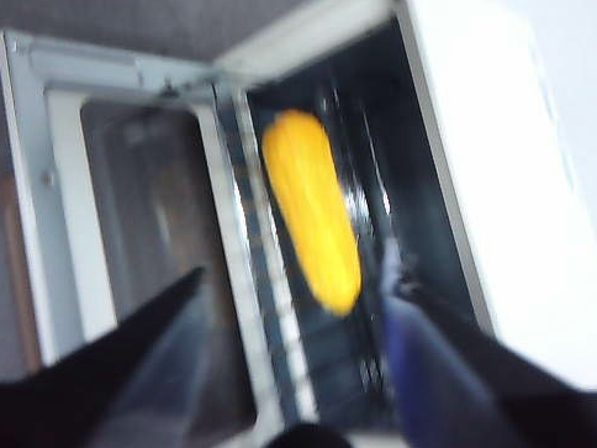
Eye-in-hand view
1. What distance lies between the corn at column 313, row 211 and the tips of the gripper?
about 0.222 m
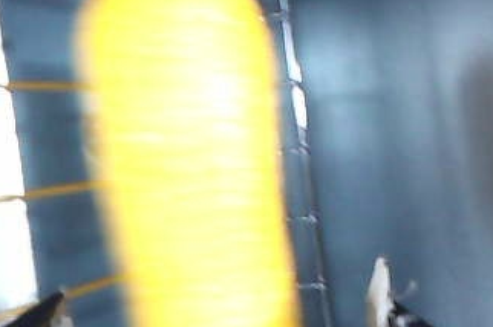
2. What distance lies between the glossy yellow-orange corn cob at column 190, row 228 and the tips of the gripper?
about 0.019 m
